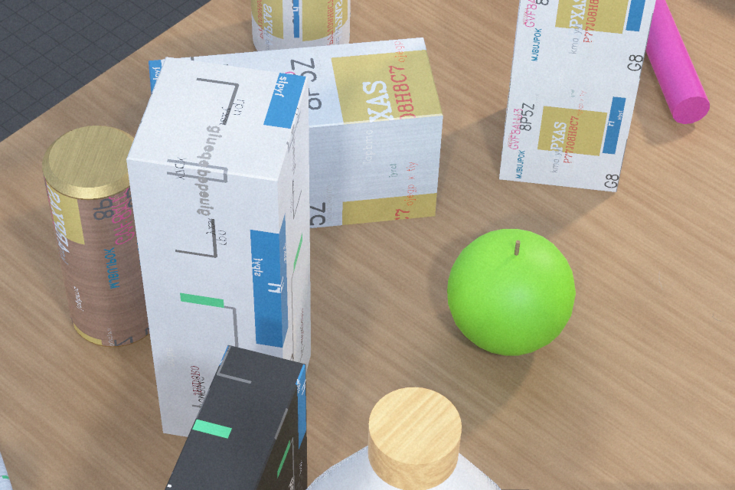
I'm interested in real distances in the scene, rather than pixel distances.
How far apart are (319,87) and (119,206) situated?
0.532 ft

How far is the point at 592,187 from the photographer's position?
101.0cm

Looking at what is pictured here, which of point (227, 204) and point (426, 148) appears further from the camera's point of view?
point (426, 148)

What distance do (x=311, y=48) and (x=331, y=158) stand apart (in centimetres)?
7.1

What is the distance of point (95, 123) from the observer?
3.417ft

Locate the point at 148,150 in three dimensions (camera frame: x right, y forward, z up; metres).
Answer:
(-0.099, 0.723, 0.043)

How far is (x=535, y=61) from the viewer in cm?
93.7

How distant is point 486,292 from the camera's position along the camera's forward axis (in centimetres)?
88.2

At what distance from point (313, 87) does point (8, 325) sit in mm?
225

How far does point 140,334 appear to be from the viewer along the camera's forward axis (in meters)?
0.92

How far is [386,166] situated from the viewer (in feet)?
3.13

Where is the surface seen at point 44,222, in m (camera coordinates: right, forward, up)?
(-0.198, 0.985, 0.014)

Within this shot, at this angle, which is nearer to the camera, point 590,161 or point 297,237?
point 297,237

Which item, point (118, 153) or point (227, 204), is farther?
point (118, 153)

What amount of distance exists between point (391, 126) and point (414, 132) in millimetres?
15

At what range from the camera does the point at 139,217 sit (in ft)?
2.46

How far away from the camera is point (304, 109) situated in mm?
760

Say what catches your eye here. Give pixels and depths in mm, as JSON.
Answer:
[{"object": "box", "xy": [221, 223], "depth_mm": 742}]
